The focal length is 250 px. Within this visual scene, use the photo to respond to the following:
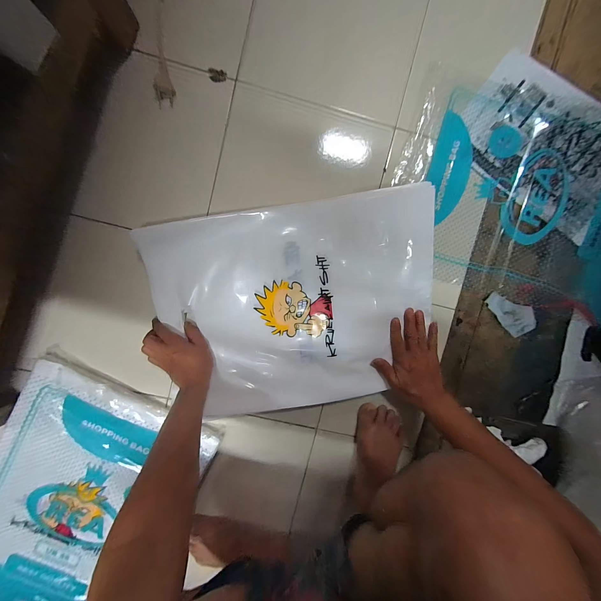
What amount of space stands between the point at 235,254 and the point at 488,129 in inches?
20.75

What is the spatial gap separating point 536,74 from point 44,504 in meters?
1.19

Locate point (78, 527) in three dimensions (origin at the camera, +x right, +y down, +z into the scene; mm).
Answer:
(-416, 424, 475)

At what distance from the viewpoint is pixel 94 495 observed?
469 millimetres

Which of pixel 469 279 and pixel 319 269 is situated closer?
pixel 319 269

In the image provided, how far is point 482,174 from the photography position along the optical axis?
48.2 cm

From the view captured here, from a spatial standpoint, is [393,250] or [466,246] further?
[466,246]

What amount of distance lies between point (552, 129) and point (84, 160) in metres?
0.83

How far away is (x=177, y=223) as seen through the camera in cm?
43.3

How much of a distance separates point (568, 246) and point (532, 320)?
15.1cm

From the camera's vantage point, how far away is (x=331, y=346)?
458 millimetres

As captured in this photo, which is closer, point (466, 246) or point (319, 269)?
point (319, 269)

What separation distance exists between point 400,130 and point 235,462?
0.73 meters

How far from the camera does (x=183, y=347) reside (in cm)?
44.4

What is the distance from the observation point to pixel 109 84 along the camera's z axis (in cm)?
40.8

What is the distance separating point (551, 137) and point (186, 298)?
0.72m

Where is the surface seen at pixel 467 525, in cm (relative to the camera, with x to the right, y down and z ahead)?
(12.4, 16.8, 19.0)

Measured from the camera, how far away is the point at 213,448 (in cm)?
48.2

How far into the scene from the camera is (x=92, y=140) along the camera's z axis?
0.43m

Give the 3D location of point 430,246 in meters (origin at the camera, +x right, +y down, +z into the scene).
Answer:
(0.223, -0.092, 0.434)

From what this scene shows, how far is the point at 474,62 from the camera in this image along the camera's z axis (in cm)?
45.6
